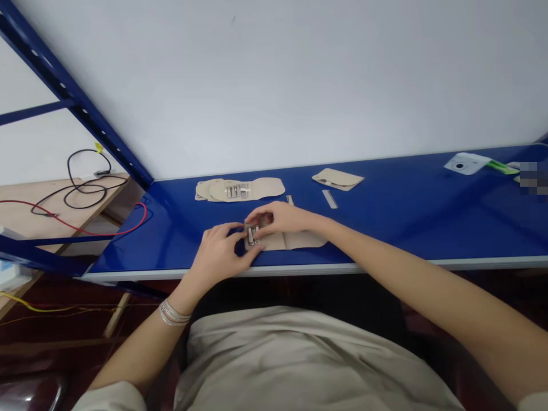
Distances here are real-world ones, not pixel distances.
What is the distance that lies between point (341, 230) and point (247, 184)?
0.944 ft

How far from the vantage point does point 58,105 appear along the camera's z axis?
11.66 inches

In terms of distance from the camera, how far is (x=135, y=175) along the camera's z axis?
489 mm

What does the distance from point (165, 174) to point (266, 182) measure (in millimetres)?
346

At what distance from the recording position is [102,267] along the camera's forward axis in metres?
0.352

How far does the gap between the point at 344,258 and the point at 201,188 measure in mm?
383

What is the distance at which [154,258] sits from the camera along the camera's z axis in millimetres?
489

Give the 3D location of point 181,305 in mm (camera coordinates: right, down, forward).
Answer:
(-135, 197, 241)

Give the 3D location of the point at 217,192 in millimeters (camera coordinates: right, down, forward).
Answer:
(-147, -44, 450)

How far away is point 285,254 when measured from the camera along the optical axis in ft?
1.085

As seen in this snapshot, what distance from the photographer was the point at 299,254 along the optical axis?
1.092 ft

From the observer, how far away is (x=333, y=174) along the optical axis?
0.504 m

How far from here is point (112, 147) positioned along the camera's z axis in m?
0.414

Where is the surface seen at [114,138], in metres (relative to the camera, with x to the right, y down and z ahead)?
(-0.414, -0.234, 0.405)

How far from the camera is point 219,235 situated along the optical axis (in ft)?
0.959
